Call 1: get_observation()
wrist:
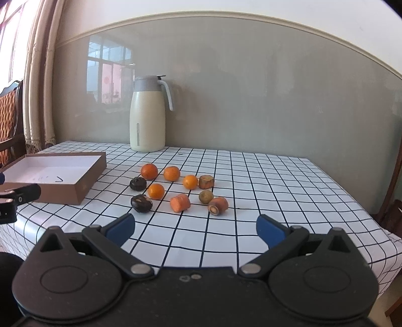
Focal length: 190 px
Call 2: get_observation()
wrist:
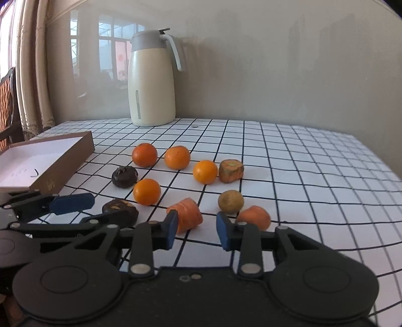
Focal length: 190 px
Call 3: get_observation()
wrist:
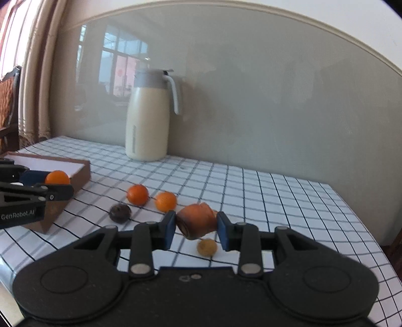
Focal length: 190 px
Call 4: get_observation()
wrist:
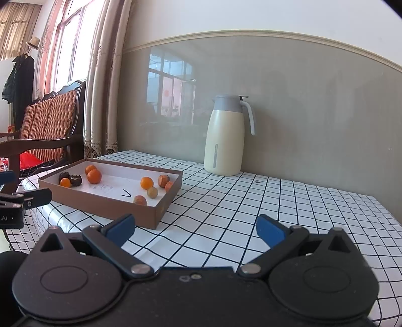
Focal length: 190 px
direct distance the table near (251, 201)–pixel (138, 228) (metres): 0.285
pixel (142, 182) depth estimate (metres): 0.466
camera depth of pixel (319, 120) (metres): 0.558
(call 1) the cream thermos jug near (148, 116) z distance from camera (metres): 0.614
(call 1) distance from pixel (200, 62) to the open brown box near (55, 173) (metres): 0.630
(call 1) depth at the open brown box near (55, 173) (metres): 0.431
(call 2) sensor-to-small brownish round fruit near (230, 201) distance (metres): 0.196
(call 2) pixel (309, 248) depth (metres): 0.068
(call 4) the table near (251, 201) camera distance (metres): 0.463
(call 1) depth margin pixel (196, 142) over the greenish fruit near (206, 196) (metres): 0.385
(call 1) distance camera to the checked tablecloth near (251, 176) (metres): 0.506
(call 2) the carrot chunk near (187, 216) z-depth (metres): 0.176
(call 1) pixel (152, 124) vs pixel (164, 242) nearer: pixel (164, 242)
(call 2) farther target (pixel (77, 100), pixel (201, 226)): pixel (77, 100)
